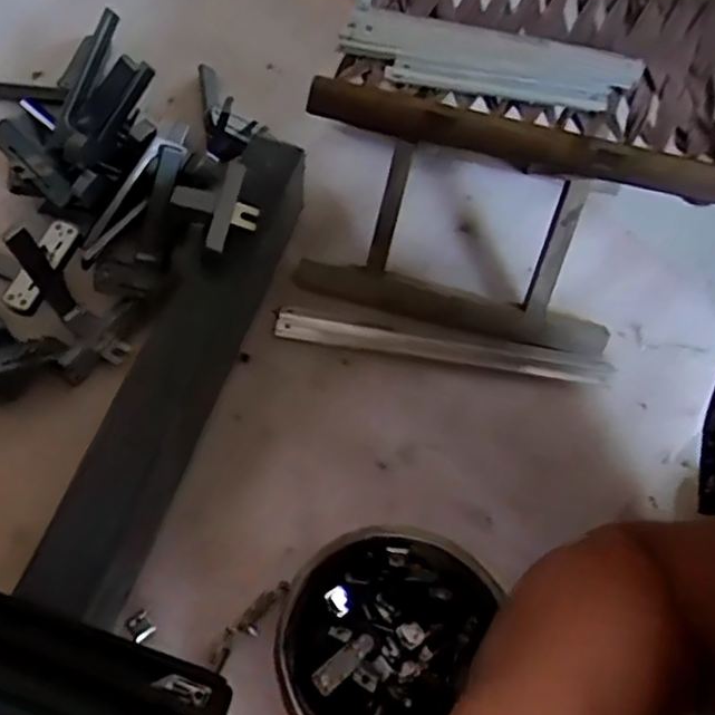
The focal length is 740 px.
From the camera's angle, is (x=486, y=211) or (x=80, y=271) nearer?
(x=80, y=271)

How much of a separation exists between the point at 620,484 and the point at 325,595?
306mm

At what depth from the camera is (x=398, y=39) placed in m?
0.572

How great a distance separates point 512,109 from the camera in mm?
547

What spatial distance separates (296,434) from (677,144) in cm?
40.3

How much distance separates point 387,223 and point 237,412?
0.233 meters

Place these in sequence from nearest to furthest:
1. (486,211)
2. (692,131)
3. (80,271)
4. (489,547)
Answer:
(692,131) → (489,547) → (80,271) → (486,211)

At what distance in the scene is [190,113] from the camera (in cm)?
86.7

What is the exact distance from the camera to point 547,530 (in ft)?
2.217

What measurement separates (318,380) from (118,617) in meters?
0.274

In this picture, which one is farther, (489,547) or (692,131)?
(489,547)

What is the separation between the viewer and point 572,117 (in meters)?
0.543

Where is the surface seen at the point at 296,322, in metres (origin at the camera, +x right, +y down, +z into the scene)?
(-0.062, -0.035, 0.742)

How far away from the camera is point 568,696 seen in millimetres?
246

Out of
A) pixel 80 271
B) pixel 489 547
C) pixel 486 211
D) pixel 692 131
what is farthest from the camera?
pixel 486 211

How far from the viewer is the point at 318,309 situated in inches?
29.68

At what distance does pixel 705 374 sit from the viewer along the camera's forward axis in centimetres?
74.8

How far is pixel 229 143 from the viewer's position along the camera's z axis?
0.808 metres

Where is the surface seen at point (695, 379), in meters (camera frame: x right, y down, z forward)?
(0.330, 0.021, 0.748)

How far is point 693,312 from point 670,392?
0.132 meters

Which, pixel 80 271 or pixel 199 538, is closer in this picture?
pixel 199 538

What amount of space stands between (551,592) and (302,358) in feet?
1.499

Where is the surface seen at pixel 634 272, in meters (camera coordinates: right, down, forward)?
(0.304, -0.094, 0.833)
